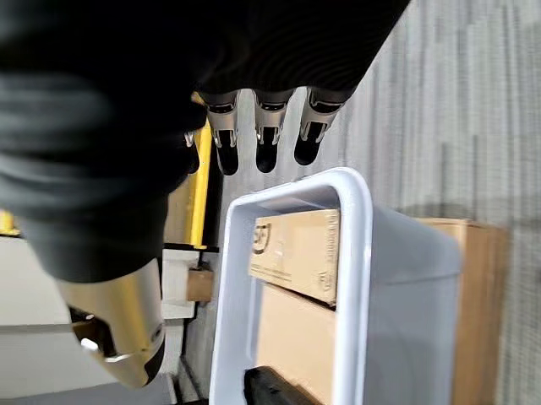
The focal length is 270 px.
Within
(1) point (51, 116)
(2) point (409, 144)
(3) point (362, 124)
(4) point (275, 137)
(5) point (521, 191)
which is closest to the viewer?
(1) point (51, 116)

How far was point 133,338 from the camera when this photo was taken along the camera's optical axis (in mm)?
79

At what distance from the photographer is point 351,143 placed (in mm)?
881

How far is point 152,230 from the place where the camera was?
67 millimetres

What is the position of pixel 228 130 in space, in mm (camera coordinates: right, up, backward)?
(-16, 47, -147)

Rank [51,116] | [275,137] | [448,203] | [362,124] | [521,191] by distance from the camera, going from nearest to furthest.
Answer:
[51,116], [275,137], [521,191], [448,203], [362,124]

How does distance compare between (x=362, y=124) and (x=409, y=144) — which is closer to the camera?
(x=409, y=144)

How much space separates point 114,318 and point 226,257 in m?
0.497

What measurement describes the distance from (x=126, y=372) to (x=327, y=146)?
991 millimetres

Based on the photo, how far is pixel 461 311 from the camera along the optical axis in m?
0.400

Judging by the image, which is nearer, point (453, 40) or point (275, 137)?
point (275, 137)

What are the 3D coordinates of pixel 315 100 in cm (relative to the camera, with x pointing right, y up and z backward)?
(2.5, 5.0, -11.6)

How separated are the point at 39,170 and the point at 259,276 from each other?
0.458 meters

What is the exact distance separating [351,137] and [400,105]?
171 mm

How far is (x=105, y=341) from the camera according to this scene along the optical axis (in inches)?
3.01

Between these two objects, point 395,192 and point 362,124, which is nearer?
point 395,192

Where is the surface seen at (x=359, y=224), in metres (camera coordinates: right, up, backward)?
(0.098, -0.008, -0.257)

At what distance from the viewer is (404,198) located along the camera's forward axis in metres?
0.703

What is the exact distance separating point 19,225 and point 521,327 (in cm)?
70.7

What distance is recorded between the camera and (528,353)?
0.467m

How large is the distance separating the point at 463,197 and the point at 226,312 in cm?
57.3

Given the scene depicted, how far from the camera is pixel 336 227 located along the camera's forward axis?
33.1 centimetres

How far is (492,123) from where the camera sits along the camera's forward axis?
21.92 inches
